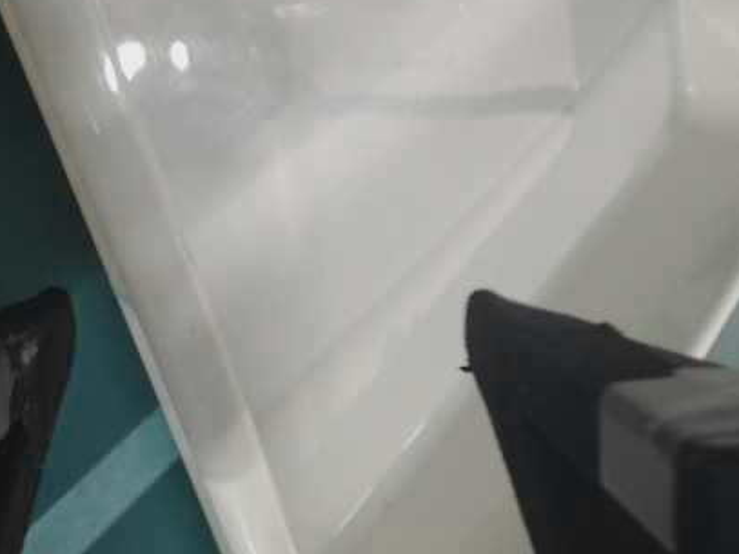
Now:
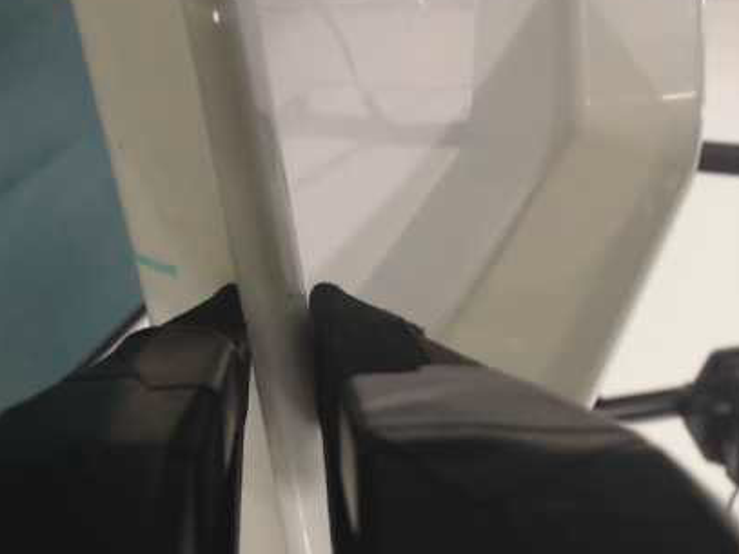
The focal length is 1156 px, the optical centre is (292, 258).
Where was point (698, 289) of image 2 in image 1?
out of view
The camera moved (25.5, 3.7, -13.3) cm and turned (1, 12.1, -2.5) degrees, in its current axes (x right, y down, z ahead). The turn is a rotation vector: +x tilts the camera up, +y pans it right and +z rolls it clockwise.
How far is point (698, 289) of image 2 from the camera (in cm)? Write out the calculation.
Same point in image 1: out of view, so can't triangulate
Depth by eye ~ 165.9 cm
